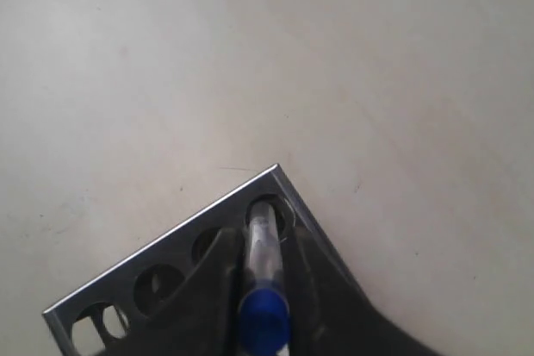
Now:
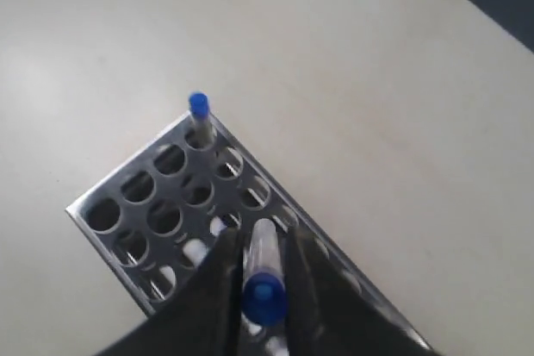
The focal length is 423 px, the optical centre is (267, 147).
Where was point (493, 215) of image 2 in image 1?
out of view
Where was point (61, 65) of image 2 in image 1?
[58, 46]
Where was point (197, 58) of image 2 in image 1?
[247, 58]
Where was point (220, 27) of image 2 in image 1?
[284, 15]
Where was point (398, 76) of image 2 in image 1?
[530, 120]
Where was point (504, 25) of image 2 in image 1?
out of view
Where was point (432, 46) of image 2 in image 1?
out of view
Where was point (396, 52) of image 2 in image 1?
[532, 83]
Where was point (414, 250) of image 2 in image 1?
out of view
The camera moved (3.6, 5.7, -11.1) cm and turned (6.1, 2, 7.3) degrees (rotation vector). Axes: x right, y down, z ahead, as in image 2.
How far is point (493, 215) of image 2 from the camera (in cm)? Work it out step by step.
Match in image 1: out of view, so can't triangulate
Depth by eye ≈ 35.3 cm
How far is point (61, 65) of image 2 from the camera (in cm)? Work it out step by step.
Match in image 1: (58, 46)
Lens distortion: small
With the camera's turn undone = (58, 46) rotated by (-6.1, -2, -7.3) degrees = (35, 119)
Disparity in y = 119 - 65 = 54 px
Pixels from centre = 119 - 147 = -28 px
Depth = (focal length * move down - pixels from centre * move ahead) / disparity = (423 * 5.7 - (-28) * (-11.1)) / 54 = (2411.1 - 310.8) / 54 = 2100.3 / 54 = 38.9 cm
